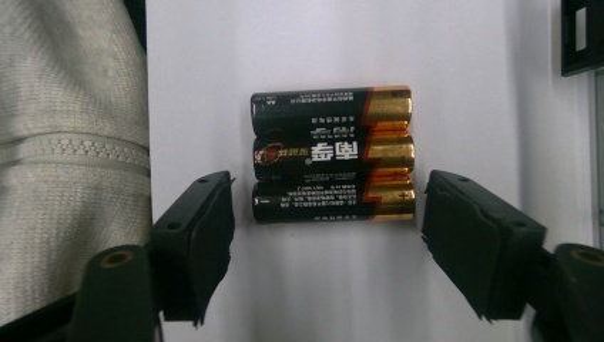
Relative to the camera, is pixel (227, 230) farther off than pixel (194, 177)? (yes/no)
No

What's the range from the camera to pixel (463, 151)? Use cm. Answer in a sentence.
The camera's distance to pixel (463, 151) comes out to 10.5 cm.

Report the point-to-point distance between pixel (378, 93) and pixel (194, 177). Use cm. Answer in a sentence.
Measured in 3D, the distance from pixel (378, 93) to pixel (194, 177) is 6.8 cm.

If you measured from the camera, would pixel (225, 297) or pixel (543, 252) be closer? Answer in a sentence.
Out of pixel (225, 297) and pixel (543, 252), closest to the camera is pixel (543, 252).

